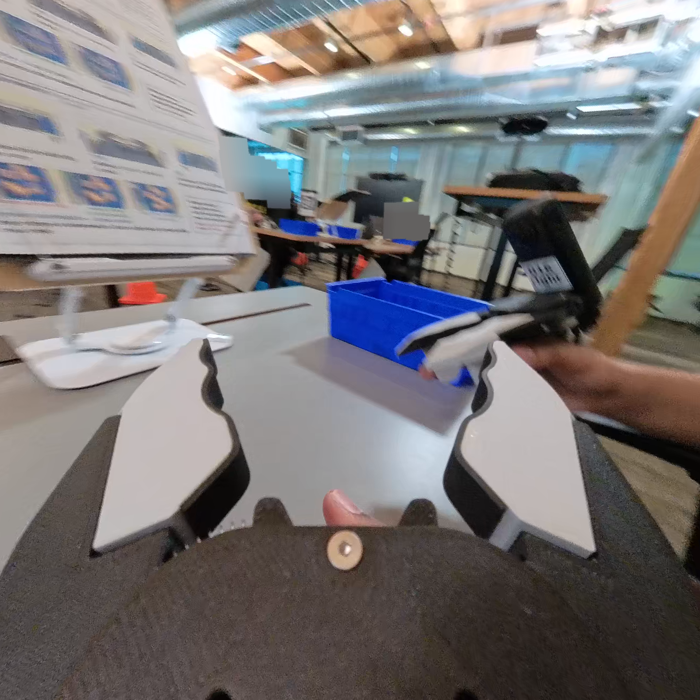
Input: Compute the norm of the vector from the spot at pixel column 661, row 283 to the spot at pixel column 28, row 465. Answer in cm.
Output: 674.6 centimetres
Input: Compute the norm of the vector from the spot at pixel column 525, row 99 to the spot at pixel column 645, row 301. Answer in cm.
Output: 364.0 centimetres
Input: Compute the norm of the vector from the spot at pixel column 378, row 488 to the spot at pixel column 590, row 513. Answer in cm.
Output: 22.4 centimetres
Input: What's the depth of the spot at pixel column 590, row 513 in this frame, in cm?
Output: Approximately 5.9 centimetres.
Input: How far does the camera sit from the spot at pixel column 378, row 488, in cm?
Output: Looks like 26.3 centimetres.
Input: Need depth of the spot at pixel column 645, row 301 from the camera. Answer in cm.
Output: Looks like 217.5 centimetres.
